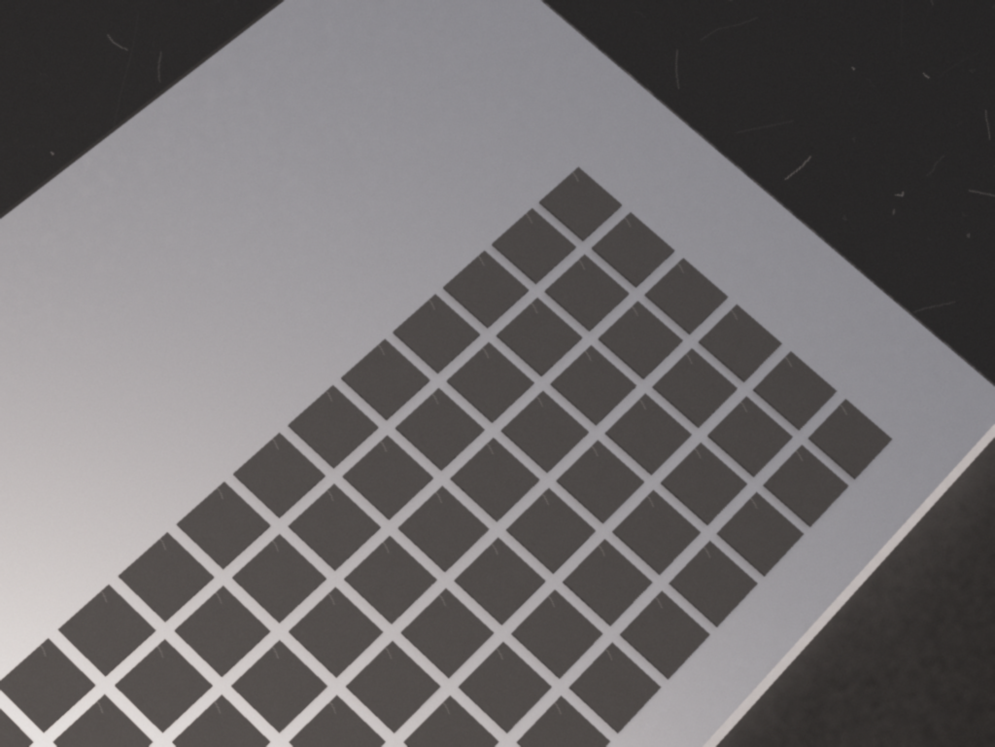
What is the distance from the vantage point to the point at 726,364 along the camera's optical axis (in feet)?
1.823

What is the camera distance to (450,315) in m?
0.549

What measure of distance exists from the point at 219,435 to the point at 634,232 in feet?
0.411

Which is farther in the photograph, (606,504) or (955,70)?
(955,70)

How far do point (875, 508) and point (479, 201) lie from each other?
13.1 cm

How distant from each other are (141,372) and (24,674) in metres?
0.082

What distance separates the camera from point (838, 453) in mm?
549

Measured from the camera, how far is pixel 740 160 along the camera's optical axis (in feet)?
1.969

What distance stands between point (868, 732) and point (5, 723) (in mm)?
195

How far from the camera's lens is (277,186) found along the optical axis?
1.834ft

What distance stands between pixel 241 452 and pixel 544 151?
12.2 centimetres

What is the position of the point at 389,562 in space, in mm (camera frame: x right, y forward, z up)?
(-26, 517, -46)

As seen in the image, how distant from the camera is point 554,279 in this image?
0.560m

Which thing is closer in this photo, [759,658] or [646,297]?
[759,658]

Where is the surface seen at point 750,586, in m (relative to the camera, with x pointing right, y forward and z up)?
(0.063, 0.529, -0.053)

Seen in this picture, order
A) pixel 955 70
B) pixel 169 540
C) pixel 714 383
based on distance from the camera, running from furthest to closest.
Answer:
pixel 955 70 → pixel 714 383 → pixel 169 540

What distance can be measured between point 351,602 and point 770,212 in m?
0.163

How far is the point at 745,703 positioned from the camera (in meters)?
0.514

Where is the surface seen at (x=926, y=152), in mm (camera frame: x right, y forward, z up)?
(123, 611, 64)

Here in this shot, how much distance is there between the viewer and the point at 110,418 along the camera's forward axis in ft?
1.716

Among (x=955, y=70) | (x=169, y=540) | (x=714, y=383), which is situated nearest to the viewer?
(x=169, y=540)

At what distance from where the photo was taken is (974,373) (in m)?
0.568

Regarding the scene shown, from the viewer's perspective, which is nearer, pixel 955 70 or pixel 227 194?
pixel 227 194
